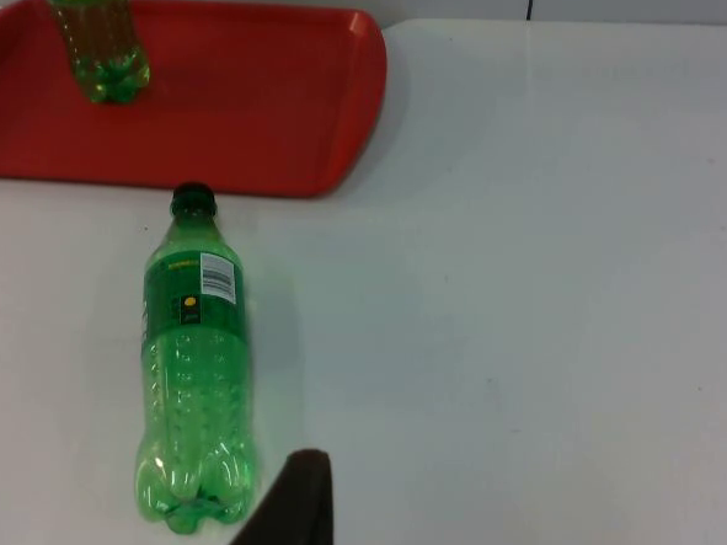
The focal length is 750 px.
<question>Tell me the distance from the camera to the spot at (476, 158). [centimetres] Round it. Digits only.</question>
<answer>61</answer>
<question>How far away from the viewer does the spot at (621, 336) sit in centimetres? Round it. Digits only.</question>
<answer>48</answer>
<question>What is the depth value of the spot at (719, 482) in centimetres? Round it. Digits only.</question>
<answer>42</answer>
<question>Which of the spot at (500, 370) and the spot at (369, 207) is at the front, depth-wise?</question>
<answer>spot at (500, 370)</answer>
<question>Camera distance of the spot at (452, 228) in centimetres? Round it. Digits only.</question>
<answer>55</answer>
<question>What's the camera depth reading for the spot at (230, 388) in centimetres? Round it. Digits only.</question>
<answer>41</answer>
